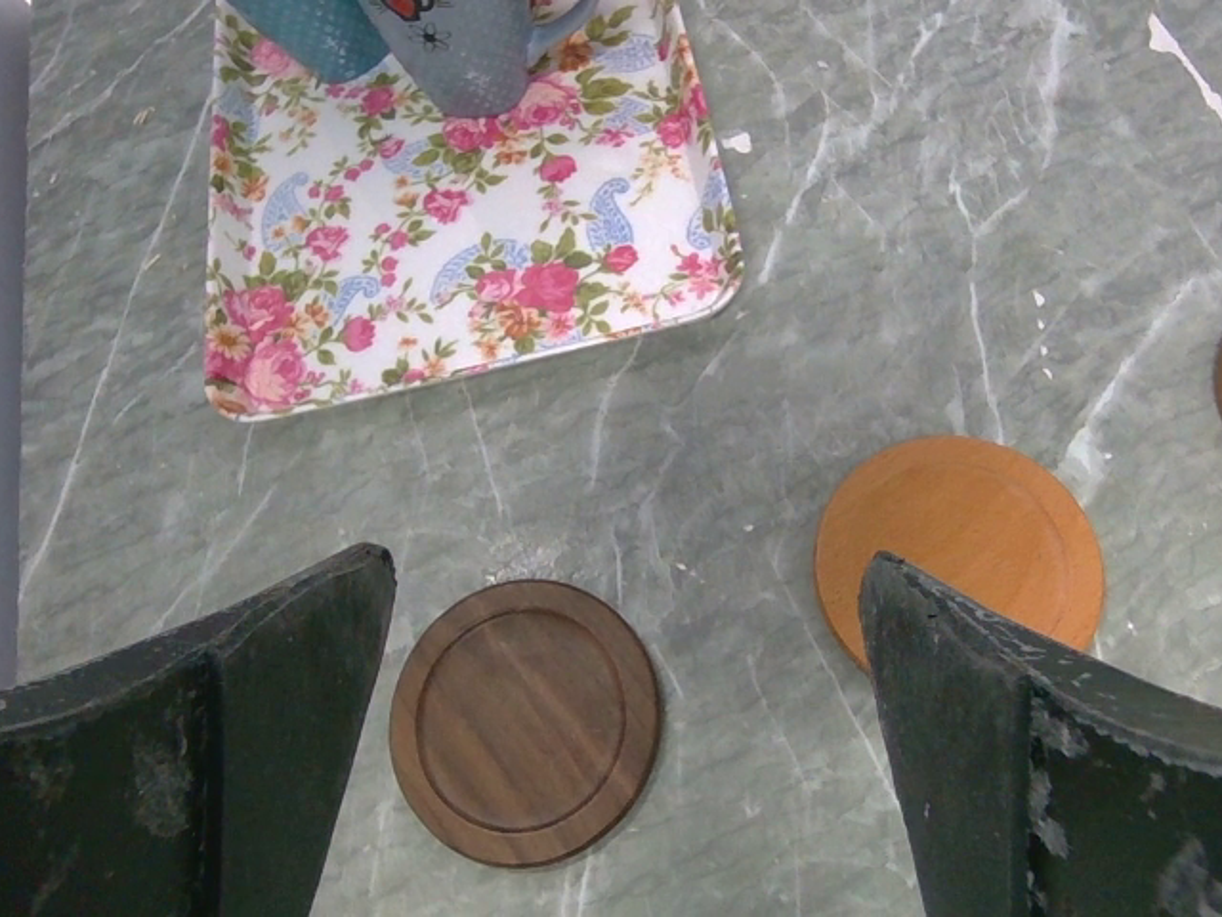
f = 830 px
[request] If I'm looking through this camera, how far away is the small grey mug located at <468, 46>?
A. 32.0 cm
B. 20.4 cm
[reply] A. 32.0 cm
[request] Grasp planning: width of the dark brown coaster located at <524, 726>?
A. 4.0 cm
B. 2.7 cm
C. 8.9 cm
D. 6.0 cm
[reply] C. 8.9 cm
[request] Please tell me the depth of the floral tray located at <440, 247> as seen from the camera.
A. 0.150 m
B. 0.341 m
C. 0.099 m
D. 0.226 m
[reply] B. 0.341 m
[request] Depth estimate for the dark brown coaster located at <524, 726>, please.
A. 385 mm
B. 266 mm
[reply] B. 266 mm
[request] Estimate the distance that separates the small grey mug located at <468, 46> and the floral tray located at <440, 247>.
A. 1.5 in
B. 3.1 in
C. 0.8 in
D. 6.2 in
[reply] B. 3.1 in
